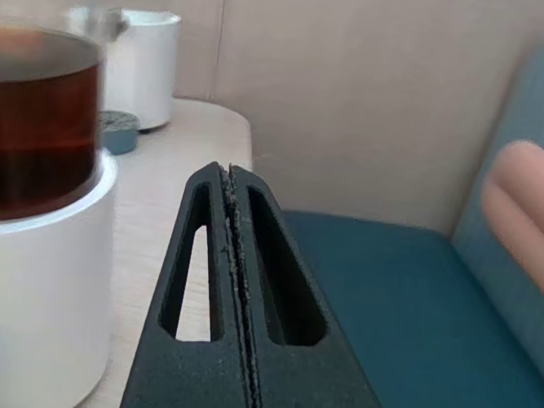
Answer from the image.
camera-nearest of the point at <460, 56> and the point at <2, 331> = The point at <2, 331>
the point at <4, 379> distance from viewpoint = 410 mm
nearest to cam (the point at <166, 219>|the point at <494, 174>) = The point at <166, 219>
range the point at <162, 97> to the point at <460, 56> = 772 mm
lens-to-point at <508, 177> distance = 1337 mm
3D distance between the point at <2, 331> and the point at <166, 219> = 454 mm
range the point at <494, 174> to the point at <508, 177> = 66 mm
measured depth of the point at <162, 97> = 1147 mm
